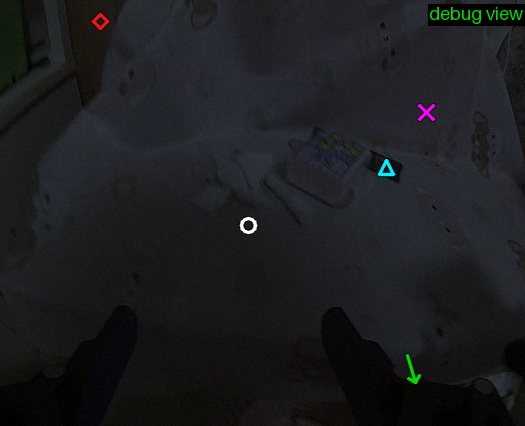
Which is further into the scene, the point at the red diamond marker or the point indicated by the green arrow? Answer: the point at the red diamond marker
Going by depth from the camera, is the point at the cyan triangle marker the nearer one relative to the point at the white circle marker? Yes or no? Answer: no
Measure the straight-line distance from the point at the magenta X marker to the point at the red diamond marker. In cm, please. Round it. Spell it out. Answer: sixty-eight centimetres
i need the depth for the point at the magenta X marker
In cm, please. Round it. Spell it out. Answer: twenty-nine centimetres
